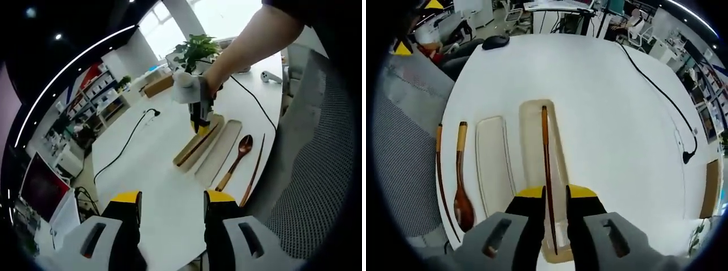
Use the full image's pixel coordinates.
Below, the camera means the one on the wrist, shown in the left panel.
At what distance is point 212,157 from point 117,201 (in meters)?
0.296

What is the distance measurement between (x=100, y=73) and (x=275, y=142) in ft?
20.352

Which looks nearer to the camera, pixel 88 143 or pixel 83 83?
pixel 88 143

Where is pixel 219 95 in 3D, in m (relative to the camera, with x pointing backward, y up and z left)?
(-0.553, 0.208, -0.207)

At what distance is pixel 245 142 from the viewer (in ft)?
0.976

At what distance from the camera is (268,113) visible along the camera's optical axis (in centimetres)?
33.1

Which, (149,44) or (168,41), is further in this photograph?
(149,44)

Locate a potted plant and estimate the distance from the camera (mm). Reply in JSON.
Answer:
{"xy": [196, 50], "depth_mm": 857}

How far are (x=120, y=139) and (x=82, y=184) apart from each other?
108.71 inches

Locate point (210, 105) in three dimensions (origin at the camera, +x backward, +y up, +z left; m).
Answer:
(-0.294, 0.080, -0.084)

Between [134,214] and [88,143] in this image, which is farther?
[88,143]

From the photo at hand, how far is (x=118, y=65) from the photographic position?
437.2 centimetres

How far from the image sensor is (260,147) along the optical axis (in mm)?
276

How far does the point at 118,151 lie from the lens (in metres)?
0.609

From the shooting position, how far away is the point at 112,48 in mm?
3845

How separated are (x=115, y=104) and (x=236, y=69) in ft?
16.704

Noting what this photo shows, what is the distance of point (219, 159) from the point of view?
1.036ft

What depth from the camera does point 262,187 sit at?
0.206 metres
